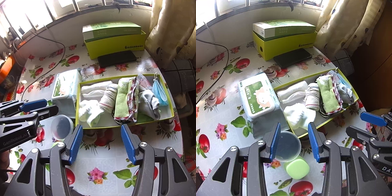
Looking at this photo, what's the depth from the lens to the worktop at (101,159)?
8.5 inches

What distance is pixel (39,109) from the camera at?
4.8 inches

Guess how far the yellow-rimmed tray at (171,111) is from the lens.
8.1 inches

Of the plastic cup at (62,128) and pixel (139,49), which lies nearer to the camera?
the plastic cup at (62,128)

